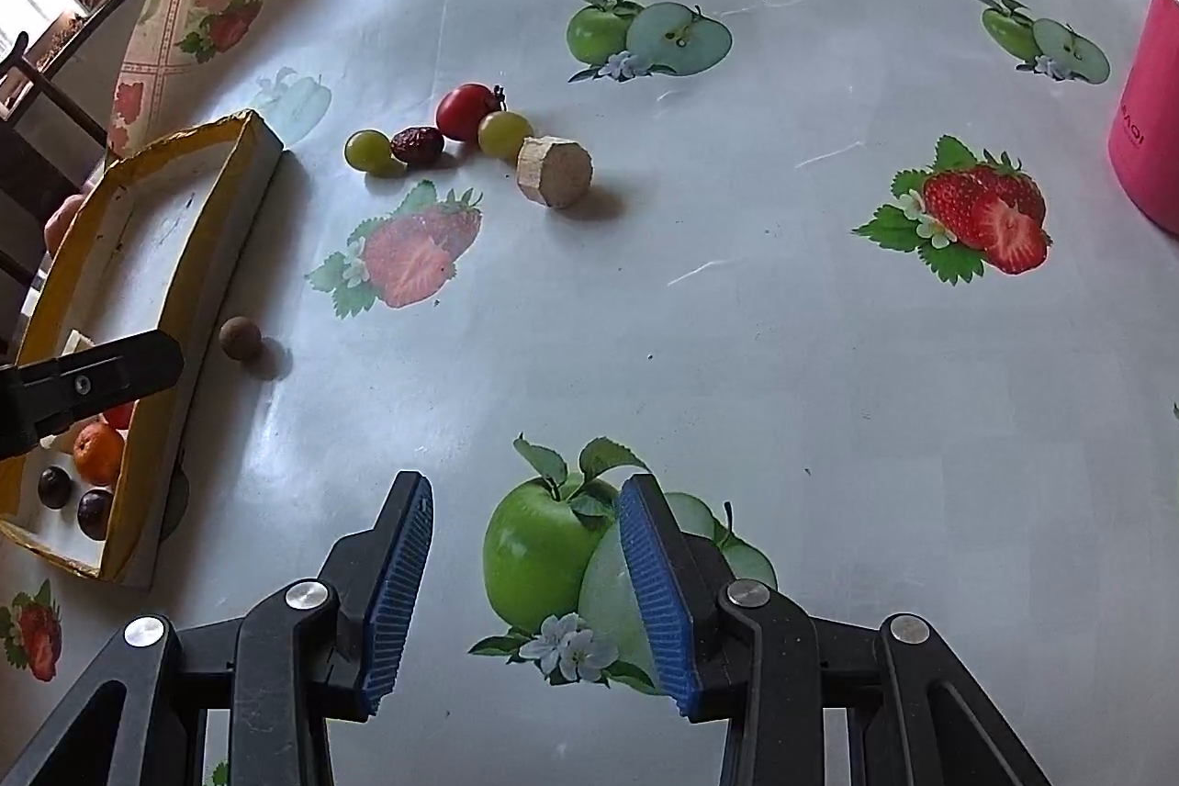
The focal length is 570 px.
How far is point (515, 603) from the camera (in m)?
0.161
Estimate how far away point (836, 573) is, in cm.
13.4
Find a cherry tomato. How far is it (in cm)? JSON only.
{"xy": [468, 106], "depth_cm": 26.1}
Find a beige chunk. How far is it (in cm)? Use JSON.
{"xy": [555, 172], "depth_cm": 22.6}
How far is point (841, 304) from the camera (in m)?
0.172
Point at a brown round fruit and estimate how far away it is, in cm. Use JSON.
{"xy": [417, 147], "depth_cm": 27.3}
